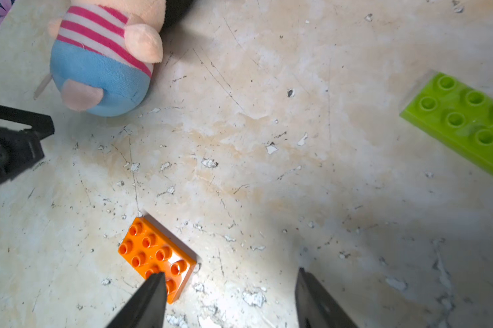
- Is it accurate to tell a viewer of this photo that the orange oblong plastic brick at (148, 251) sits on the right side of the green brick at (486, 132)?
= no
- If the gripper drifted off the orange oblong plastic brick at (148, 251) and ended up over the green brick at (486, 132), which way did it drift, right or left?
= right
